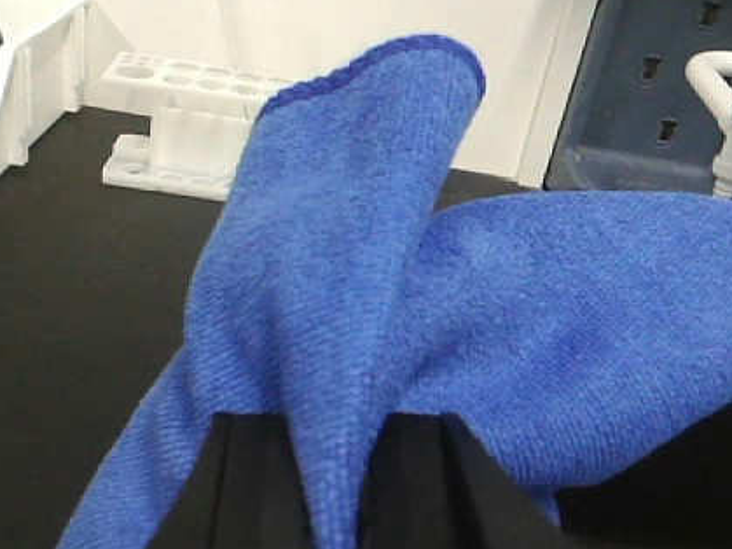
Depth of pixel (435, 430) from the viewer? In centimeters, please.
Around 11.0 cm

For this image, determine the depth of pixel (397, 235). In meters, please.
Around 0.119 m

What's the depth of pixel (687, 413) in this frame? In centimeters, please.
Around 13.6 cm

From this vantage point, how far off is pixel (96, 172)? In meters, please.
Around 0.749 m

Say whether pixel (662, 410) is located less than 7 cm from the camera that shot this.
No

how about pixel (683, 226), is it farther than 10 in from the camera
No

